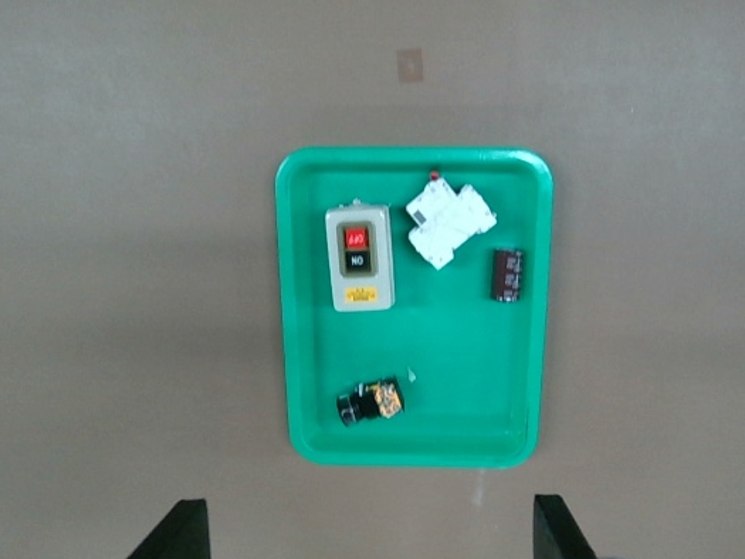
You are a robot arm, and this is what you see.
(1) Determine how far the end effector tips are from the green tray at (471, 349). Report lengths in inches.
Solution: approx 17 in
